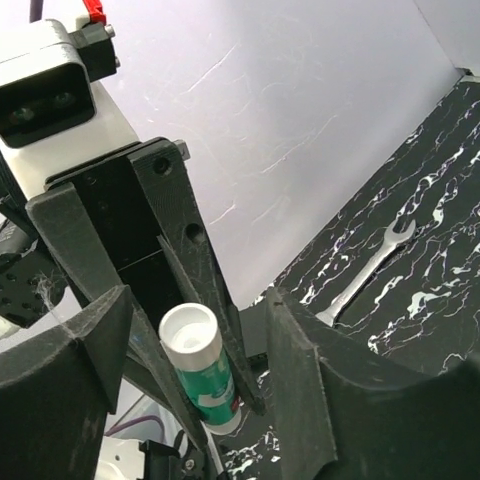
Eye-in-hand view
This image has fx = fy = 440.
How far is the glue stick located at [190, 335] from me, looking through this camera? Around 14.4cm.
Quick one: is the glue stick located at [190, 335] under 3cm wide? Yes.
